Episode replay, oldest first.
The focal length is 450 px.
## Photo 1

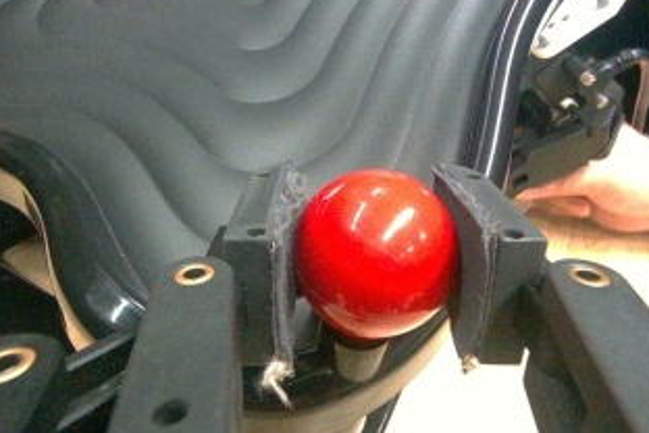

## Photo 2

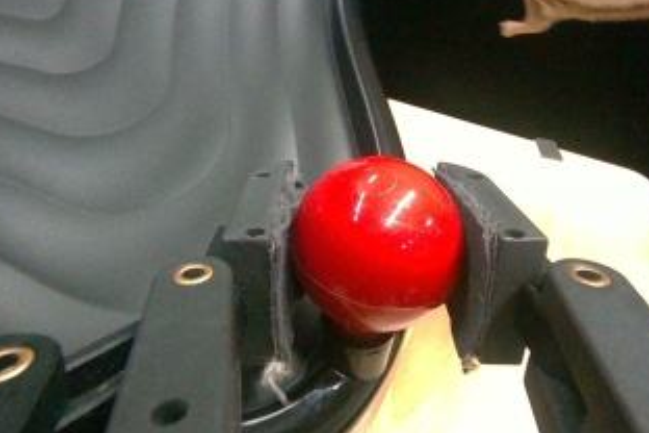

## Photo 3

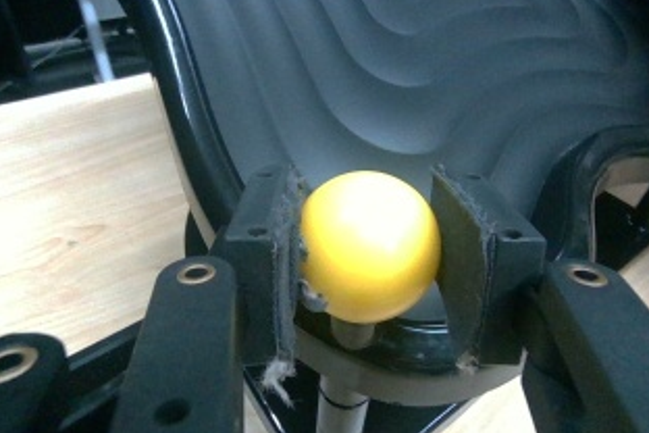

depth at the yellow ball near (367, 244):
8.6 cm
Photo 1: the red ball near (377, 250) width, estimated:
2.9 cm
